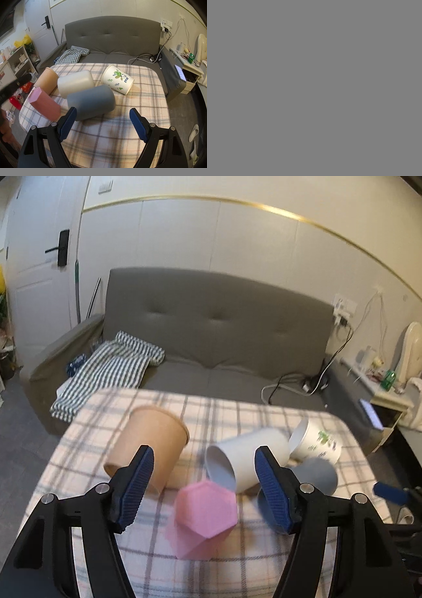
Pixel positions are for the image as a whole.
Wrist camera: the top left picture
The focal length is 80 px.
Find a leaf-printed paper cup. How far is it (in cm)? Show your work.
Location: (117, 80)
Edge pixels: (103, 72), (131, 86)
Size in the image = √((131 − 103)² + (86 − 72)²) = 31 px
True size ≈ 8.6 cm
Distance = focal length × true size / size in the image = 80 × 8.6 / 31 = 22.2 cm
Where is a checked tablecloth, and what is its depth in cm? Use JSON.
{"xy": [135, 103], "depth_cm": 21.6}
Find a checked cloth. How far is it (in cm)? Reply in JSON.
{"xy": [72, 55], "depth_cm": 76.7}
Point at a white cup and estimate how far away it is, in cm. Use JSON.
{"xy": [75, 83], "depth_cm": 20.8}
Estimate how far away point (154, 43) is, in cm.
62.5
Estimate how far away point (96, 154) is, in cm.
13.4
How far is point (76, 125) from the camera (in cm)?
18.5
